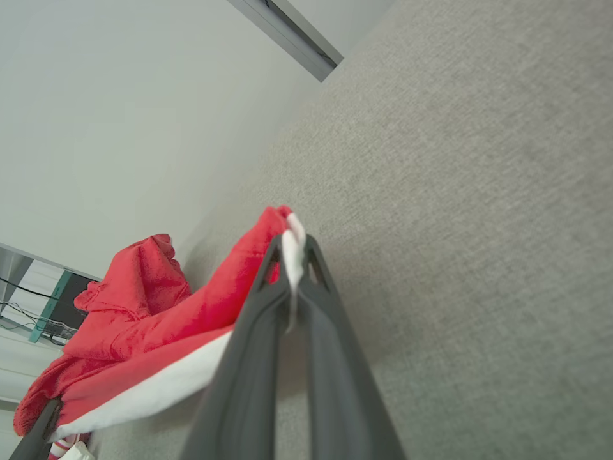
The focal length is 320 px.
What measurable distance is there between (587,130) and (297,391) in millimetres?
159

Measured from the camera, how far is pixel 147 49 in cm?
57.5

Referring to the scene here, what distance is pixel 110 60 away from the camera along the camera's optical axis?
0.580 meters

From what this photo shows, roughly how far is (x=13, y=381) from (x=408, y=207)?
113.93 inches

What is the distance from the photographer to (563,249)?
0.324ft

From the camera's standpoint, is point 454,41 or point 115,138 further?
point 115,138

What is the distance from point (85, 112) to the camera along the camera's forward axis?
64.2 centimetres

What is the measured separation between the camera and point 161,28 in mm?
553

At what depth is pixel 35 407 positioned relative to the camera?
0.747 ft

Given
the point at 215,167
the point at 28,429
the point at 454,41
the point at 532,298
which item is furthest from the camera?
the point at 215,167

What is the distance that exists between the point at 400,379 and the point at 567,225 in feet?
0.255

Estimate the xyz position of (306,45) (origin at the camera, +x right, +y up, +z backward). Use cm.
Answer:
(0.0, 36.0, -60.1)

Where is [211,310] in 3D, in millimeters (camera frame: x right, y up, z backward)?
(-47, -40, -155)

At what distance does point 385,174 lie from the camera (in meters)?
0.176

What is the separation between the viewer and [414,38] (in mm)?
222

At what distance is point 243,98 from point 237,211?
0.402 meters

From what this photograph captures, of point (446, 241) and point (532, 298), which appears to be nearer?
point (532, 298)

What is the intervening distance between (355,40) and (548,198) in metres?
0.590

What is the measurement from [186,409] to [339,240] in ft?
0.566

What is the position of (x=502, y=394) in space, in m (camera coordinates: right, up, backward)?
(0.059, -0.050, -0.095)

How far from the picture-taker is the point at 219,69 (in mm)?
609

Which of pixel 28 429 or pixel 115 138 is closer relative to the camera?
pixel 28 429

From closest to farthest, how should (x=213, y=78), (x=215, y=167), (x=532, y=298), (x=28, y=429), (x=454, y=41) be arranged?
1. (x=532, y=298)
2. (x=454, y=41)
3. (x=28, y=429)
4. (x=213, y=78)
5. (x=215, y=167)
